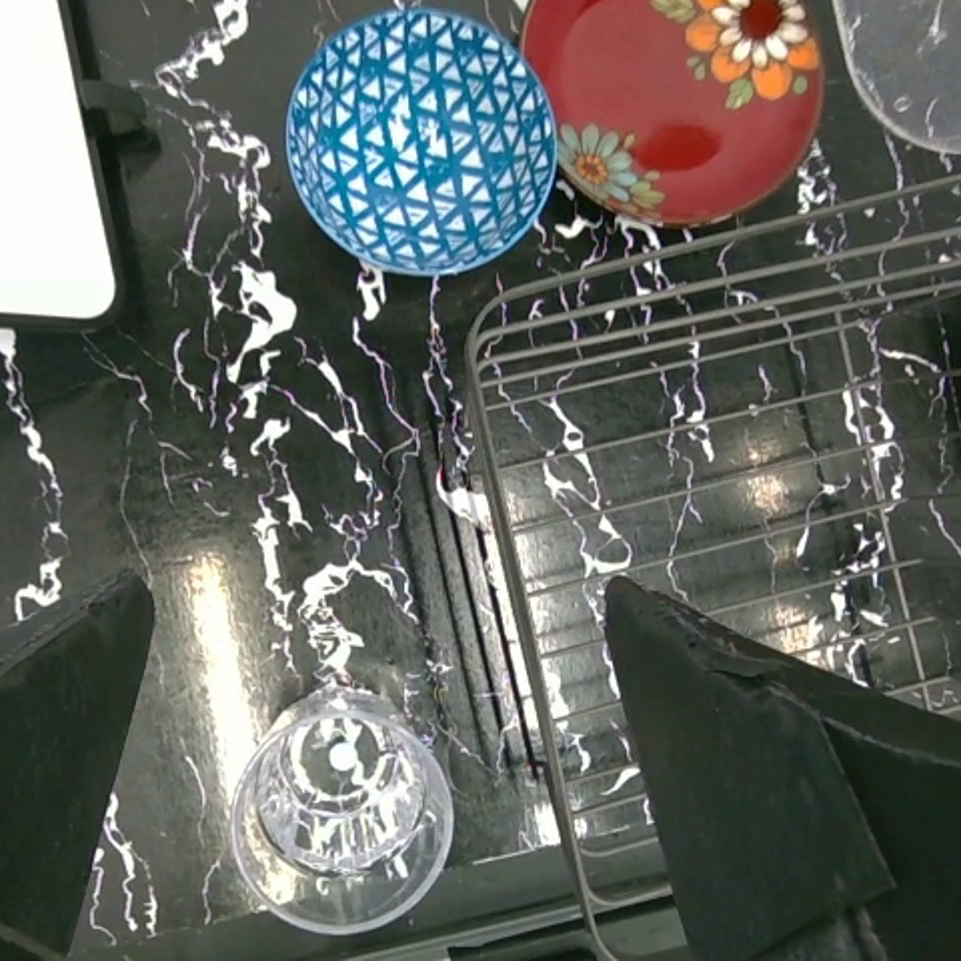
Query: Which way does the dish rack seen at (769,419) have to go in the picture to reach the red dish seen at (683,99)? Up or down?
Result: Up
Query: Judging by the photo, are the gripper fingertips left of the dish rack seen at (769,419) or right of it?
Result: Left
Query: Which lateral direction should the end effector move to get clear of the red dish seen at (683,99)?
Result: Left
